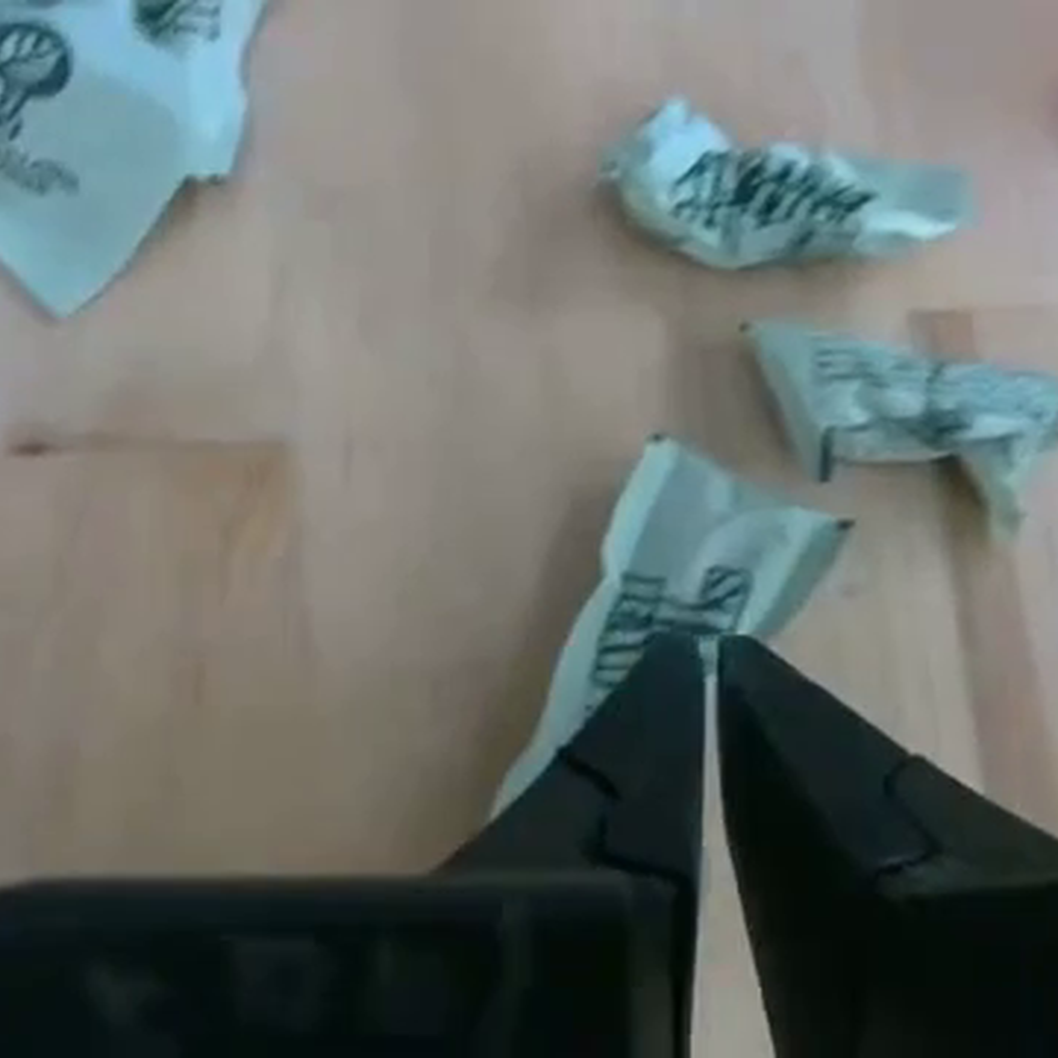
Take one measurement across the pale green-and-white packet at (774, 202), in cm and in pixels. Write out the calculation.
Actual size ~ 4.4 cm
Edges: (608, 161), (924, 240)
Size in the image = sqrt((924 - 608)**2 + (240 - 161)**2) = 326 px
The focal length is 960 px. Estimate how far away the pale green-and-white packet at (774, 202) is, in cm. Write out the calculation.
Distance from the camera = focal length * actual size / size in the image = 960 * 4.4 / 326 = 13.0 cm
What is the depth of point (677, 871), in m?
0.060
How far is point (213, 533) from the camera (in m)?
0.118
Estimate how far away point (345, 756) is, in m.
0.117
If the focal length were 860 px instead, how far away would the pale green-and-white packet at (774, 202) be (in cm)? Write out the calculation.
Distance from the camera = focal length * actual size / size in the image = 860 * 4.4 / 326 = 11.6 cm
